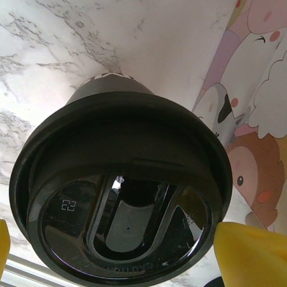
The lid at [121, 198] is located 0.020 metres from the end effector's fingertips.
